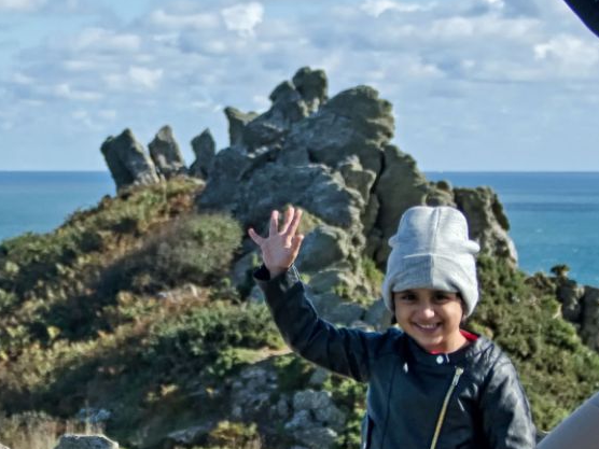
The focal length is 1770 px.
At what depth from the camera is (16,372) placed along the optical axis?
2740 cm

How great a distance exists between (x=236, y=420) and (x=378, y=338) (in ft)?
48.6

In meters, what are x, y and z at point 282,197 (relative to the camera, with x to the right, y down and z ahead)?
(-0.30, -0.48, 31.58)

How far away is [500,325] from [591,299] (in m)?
4.45

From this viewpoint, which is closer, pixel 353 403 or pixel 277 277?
pixel 277 277

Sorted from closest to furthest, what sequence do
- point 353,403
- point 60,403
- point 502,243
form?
point 353,403 → point 60,403 → point 502,243

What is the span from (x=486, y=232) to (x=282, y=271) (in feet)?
74.7

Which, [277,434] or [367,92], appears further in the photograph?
[367,92]

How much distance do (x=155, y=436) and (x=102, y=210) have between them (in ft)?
59.1

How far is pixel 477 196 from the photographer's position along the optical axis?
30594 mm

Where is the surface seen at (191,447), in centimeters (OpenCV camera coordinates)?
(-129, 265, 2112)

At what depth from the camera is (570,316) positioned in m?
28.4

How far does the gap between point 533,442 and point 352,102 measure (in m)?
26.4

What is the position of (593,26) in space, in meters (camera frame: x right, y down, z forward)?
(1.08, -0.73, 6.59)

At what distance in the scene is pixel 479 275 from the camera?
86.9 ft

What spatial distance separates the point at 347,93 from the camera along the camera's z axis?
3350 cm

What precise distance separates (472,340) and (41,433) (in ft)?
51.3

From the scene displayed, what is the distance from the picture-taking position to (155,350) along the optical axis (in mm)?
24816

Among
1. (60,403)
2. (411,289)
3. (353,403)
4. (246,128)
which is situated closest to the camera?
(411,289)

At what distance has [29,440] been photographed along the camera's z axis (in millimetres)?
21520

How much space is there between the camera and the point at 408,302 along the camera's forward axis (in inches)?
274

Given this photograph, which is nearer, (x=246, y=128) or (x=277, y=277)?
(x=277, y=277)

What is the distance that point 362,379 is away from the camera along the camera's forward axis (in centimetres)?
708
